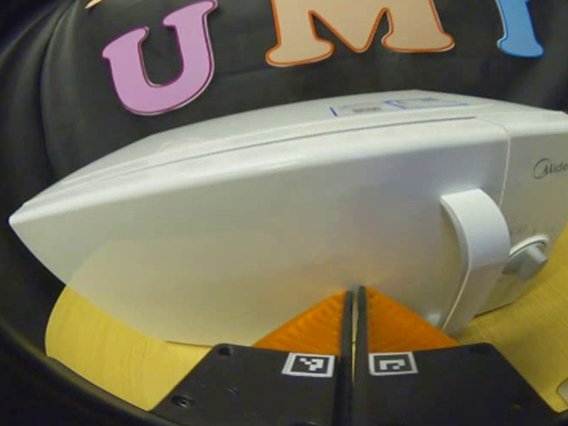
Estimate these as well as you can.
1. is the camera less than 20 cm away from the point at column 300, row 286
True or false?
true
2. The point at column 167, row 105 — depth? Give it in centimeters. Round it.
The depth is 49 cm.
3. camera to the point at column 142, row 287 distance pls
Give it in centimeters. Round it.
The camera is 16 cm from the point at column 142, row 287.
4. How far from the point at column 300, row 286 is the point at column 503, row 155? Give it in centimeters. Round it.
Roughly 13 cm in a straight line.
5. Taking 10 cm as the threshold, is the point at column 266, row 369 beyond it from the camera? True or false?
false
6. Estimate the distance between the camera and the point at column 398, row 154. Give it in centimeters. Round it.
Somewhere near 9 cm.
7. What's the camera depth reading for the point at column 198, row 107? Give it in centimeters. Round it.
Roughly 49 cm from the viewpoint.
